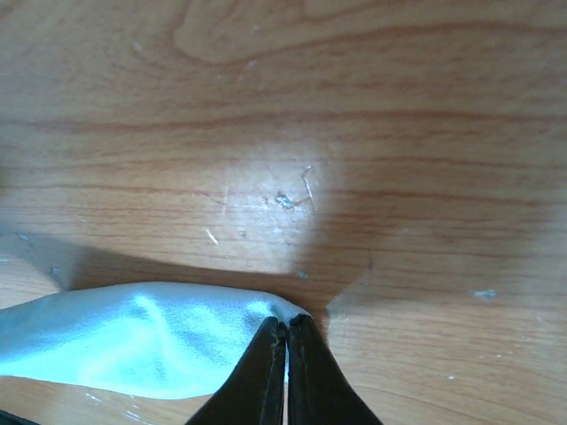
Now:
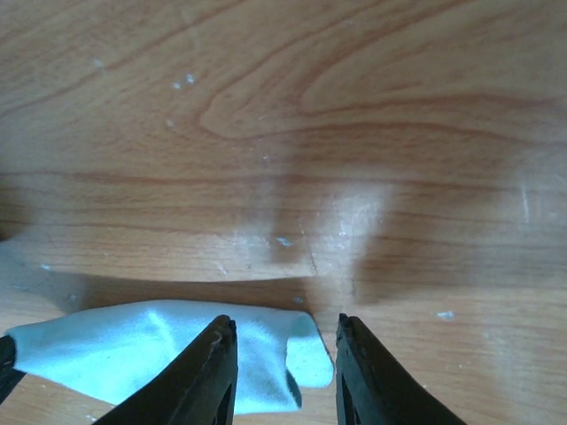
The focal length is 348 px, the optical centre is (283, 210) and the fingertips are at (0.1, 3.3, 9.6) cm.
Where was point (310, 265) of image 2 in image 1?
[317, 231]
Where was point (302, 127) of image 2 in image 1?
[307, 40]
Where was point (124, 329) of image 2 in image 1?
[105, 314]
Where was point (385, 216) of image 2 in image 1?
[415, 164]
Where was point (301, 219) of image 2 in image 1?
[306, 170]
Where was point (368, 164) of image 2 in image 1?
[394, 91]
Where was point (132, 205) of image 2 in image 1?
[105, 160]
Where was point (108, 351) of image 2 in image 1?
[87, 339]
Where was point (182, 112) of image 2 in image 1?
[152, 30]
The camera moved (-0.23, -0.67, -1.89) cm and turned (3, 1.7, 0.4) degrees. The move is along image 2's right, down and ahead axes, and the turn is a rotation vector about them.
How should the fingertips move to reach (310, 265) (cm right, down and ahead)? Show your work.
In image 1: (317, 231)
Lens distortion: small
With the camera's turn undone = (317, 231) rotated by (-3, -1.7, -0.4) degrees = (307, 249)
Parallax in y = 249 − 265 = -16 px
Pixels from centre = 249 − 210 = 39 px
Depth = (focal length × move down − pixels from centre × move ahead) / parallax = (348 × (-0.67) − 39 × (-1.89)) / (-16) = (-233.16 − (-73.71)) / (-16) = -159.45 / (-16) = 10.0 cm
Right of the camera = (x − centre x) × depth / focal length = (310 − 283) × 10.0 / 348 = 0.8 cm
Down from the camera = (y − centre y) × depth / focal length = (265 − 210) × 10.0 / 348 = 1.6 cm
Offset = (right, down, depth) − fingertips = (0.8, 1.6, 10.0) − (0.1, 3.3, 9.6) = (0.7, -1.7, 0.4) cm
Between the fingers? maybe
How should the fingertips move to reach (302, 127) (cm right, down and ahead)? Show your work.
In image 1: (307, 40)
Lens distortion: small
With the camera's turn undone = (307, 40) rotated by (-3, -1.7, -0.4) degrees = (295, 62)
Parallax in y = 62 − 127 = -65 px
Pixels from centre = 62 − 210 = -148 px
Depth = (focal length × move down − pixels from centre × move ahead) / parallax = (348 × (-0.67) − (-148) × (-1.89)) / (-65) = (-233.16 − 279.72) / (-65) = -512.88 / (-65) = 7.9 cm
Right of the camera = (x − centre x) × depth / focal length = (302 − 283) × 7.9 / 348 = 0.4 cm
Down from the camera = (y − centre y) × depth / focal length = (127 − 210) × 7.9 / 348 = -1.9 cm
Offset = (right, down, depth) − fingertips = (0.4, -1.9, 7.9) − (0.1, 3.3, 9.6) = (0.3, -5.2, -1.7) cm
Between the fingers? no
